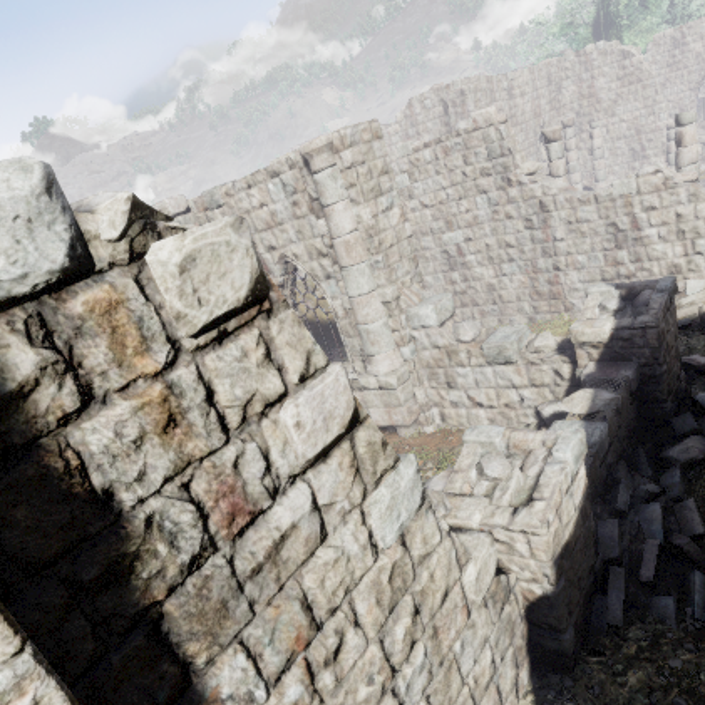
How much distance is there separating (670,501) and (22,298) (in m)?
8.35

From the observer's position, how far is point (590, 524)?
6054 millimetres

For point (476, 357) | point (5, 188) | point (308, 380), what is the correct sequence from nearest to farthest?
1. point (5, 188)
2. point (308, 380)
3. point (476, 357)

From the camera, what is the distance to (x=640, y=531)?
271 inches

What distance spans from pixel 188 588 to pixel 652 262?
15.0 meters

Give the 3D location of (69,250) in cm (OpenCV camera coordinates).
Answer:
(-111, -39, 214)

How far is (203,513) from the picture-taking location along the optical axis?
256 centimetres

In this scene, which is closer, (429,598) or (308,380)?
(308,380)

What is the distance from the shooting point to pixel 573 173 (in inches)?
1081

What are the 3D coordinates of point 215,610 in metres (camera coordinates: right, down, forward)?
(-0.70, 1.32, 2.57)

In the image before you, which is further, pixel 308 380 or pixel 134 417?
pixel 308 380

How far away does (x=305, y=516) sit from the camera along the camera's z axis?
310 centimetres

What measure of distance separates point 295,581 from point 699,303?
1346 centimetres

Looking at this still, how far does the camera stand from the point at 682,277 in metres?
14.1

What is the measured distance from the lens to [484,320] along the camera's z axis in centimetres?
1804

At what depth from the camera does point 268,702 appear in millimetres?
2799

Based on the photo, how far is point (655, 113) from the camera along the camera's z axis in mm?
30025

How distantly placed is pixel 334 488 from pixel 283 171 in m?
9.81

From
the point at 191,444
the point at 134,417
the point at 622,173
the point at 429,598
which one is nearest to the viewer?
the point at 134,417

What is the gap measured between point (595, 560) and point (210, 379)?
5.57 m

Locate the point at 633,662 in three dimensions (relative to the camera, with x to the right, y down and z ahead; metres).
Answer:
(3.04, 3.35, 5.50)

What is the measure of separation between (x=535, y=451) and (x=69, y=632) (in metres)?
5.08

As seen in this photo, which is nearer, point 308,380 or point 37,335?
point 37,335
